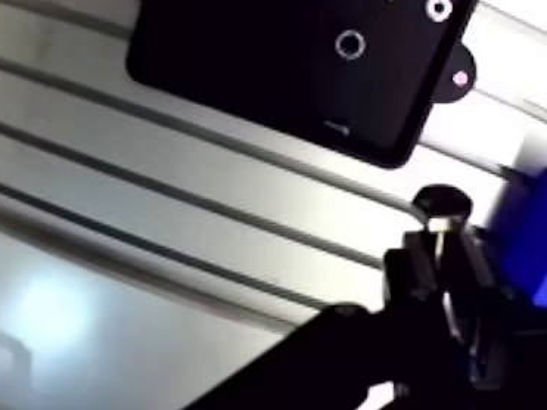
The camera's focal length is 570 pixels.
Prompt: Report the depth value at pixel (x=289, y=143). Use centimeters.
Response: 38.8 centimeters

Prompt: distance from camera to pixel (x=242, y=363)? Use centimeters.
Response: 44.8 centimeters

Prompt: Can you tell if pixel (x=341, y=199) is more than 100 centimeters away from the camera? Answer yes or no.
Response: no

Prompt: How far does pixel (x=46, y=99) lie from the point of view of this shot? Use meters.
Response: 0.391 meters

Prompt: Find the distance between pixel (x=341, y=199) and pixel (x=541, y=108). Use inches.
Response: 6.3 inches

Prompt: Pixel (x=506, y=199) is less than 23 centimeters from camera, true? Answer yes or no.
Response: no

